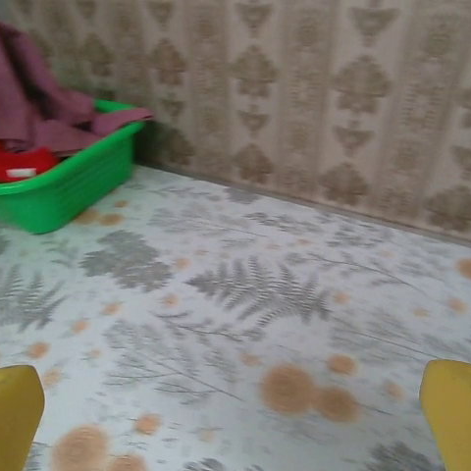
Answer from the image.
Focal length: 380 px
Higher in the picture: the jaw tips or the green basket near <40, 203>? the green basket near <40, 203>
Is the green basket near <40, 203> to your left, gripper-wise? yes
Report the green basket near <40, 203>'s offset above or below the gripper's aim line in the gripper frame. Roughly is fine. down: 4 inches
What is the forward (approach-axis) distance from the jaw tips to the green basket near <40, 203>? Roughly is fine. 15 inches
